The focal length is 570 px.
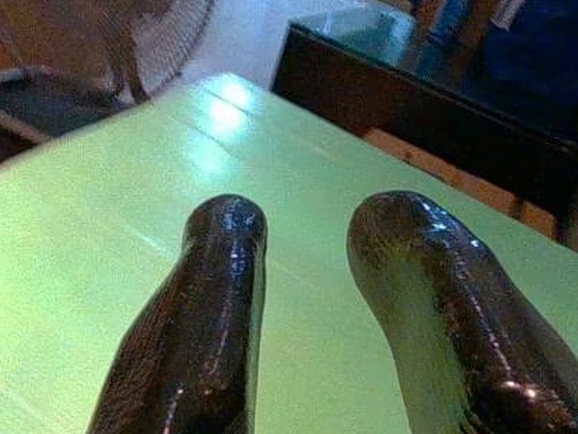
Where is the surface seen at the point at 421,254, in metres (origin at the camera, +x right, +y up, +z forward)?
(0.019, -0.005, 0.081)

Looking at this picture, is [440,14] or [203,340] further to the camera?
[440,14]

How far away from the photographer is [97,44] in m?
0.827

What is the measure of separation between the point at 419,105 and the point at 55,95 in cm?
59.5

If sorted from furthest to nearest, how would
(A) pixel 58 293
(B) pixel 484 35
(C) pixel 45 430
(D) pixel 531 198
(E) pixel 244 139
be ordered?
(B) pixel 484 35, (D) pixel 531 198, (E) pixel 244 139, (A) pixel 58 293, (C) pixel 45 430

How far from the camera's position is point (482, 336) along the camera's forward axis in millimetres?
66

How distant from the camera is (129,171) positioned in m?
0.428

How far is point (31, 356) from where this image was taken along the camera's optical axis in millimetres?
281

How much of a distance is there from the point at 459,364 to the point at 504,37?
3.443 ft

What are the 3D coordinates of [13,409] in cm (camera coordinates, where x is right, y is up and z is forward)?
(-12.3, -8.6, 25.7)

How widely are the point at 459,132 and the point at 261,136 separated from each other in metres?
0.434

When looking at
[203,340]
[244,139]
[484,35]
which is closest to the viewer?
[203,340]

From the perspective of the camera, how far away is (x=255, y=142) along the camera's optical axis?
53.1cm

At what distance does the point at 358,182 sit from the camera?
531mm

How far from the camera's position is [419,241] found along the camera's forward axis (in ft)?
0.271

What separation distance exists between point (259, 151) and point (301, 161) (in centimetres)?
4.1

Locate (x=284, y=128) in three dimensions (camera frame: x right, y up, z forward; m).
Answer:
(-0.004, 0.090, 0.570)

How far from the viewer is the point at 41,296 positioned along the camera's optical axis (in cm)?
31.1

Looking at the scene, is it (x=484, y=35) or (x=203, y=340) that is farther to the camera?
(x=484, y=35)

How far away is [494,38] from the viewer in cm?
101.3

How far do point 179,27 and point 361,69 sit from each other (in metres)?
0.298

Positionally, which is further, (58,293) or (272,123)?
(272,123)

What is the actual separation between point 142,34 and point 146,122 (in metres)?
0.357
